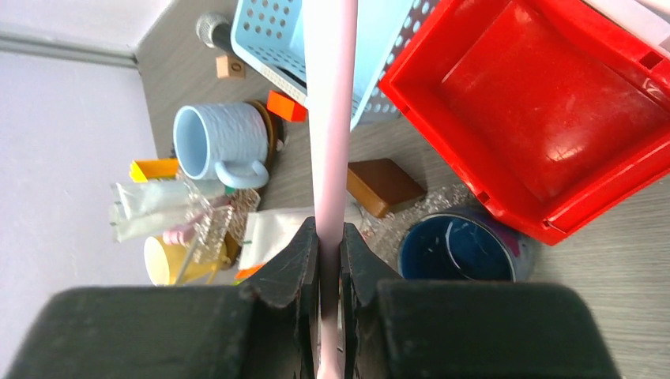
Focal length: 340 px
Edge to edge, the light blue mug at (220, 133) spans 0.127 metres.
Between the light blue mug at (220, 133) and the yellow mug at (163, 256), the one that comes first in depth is the light blue mug.
